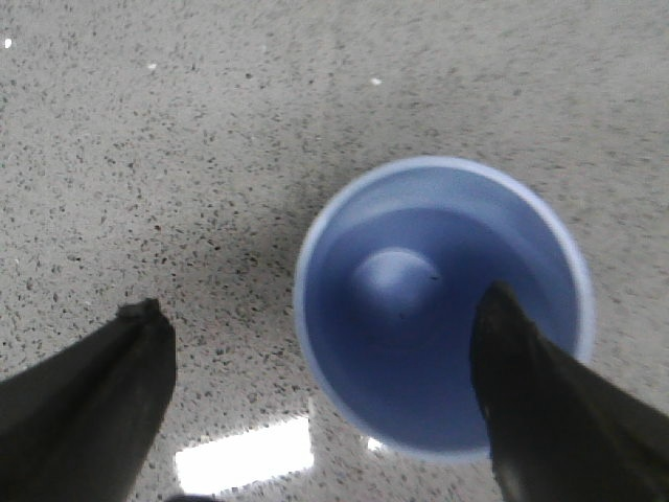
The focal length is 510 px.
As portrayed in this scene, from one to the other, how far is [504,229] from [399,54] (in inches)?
5.39

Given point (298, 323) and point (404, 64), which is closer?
point (298, 323)

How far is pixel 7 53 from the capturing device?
0.263 metres

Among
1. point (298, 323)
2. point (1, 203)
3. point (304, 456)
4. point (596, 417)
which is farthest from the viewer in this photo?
point (1, 203)

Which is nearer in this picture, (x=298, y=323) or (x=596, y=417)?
(x=596, y=417)

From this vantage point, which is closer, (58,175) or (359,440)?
(359,440)

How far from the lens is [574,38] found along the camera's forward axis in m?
0.262

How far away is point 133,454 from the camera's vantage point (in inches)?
3.62

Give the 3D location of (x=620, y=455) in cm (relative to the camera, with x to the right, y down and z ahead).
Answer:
(3.7, 2.9, 6.7)

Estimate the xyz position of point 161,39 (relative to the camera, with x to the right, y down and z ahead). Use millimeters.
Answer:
(-89, -96, 264)

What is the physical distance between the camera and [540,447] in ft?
0.277

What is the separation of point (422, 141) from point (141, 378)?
0.191 m

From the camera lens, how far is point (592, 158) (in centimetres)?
25.1

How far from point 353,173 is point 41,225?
15.2 centimetres

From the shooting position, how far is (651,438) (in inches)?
2.62

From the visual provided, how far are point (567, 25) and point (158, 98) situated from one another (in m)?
0.210

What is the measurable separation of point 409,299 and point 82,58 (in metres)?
0.204

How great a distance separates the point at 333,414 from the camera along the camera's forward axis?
23.3 centimetres

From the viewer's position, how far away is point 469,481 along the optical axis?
22.8 centimetres

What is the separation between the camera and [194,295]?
242mm

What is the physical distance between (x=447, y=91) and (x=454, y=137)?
0.079 feet

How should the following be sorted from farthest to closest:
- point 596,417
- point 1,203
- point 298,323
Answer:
point 1,203 → point 298,323 → point 596,417

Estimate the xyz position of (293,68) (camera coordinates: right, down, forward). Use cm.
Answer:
(-2.1, -8.1, 26.0)
